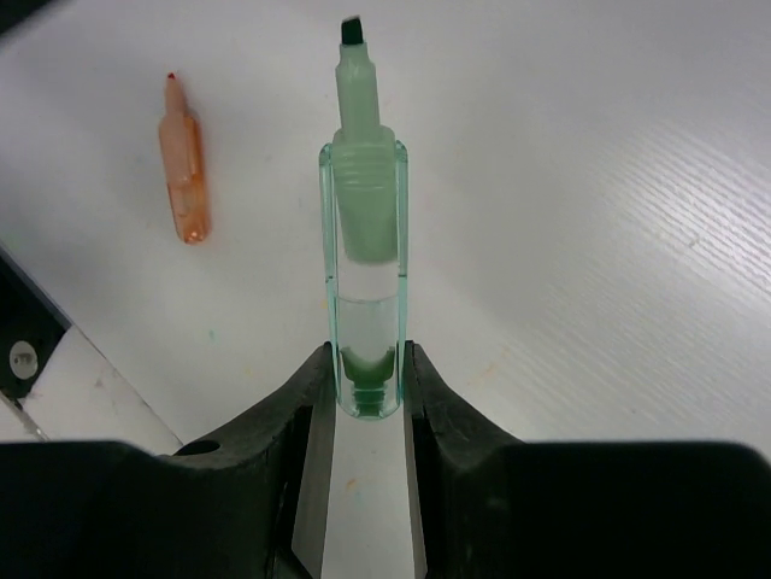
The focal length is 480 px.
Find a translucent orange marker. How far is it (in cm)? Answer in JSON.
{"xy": [177, 129], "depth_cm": 30.3}
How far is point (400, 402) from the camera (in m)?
0.15
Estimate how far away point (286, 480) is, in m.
0.07
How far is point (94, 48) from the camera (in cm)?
34.9
